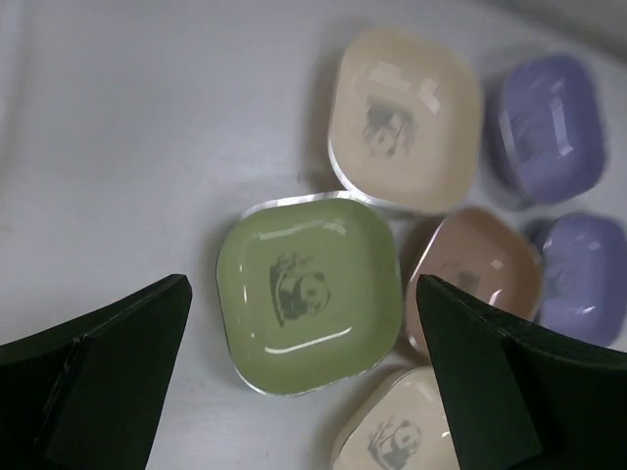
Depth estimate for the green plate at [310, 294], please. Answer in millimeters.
About 318 mm.
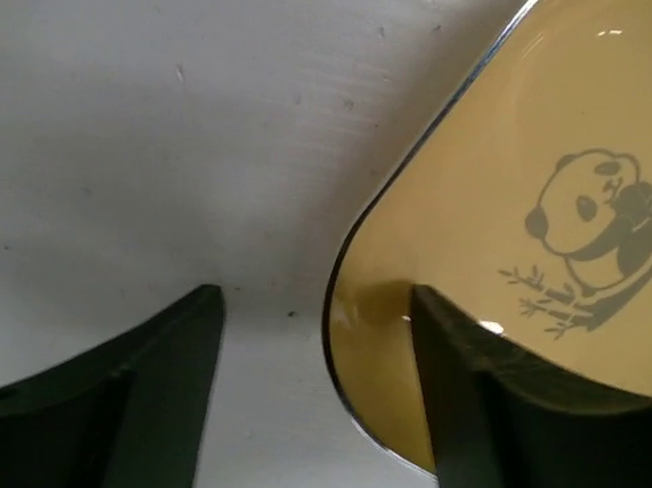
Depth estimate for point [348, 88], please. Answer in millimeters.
About 133 mm.
